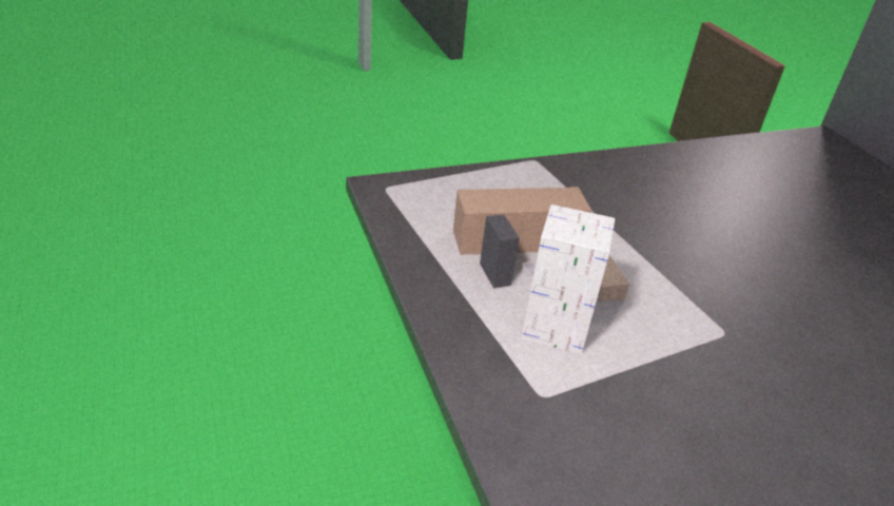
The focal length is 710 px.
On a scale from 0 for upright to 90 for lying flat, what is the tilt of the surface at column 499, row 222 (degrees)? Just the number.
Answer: 89
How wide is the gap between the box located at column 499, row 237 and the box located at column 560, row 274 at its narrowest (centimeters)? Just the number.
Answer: 4.3
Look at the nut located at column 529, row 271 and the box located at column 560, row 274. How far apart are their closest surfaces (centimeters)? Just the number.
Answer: 5.9
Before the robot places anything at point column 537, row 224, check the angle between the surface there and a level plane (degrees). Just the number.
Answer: 90
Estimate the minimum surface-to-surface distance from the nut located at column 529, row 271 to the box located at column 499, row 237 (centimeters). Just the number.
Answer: 2.5
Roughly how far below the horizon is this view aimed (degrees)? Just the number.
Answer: 37
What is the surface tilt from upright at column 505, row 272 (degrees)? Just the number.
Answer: 0
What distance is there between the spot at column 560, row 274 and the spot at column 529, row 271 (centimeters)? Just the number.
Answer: 17.0
